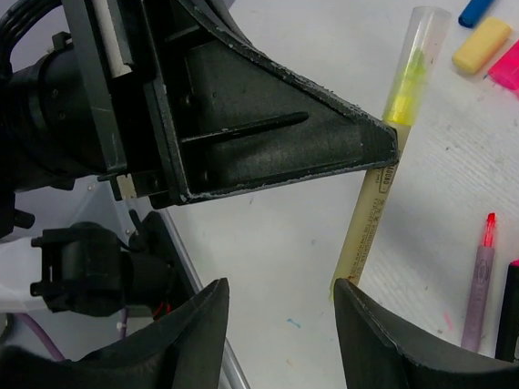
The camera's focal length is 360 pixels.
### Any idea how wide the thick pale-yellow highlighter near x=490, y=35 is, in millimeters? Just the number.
23

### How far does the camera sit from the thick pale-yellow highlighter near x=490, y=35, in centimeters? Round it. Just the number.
27

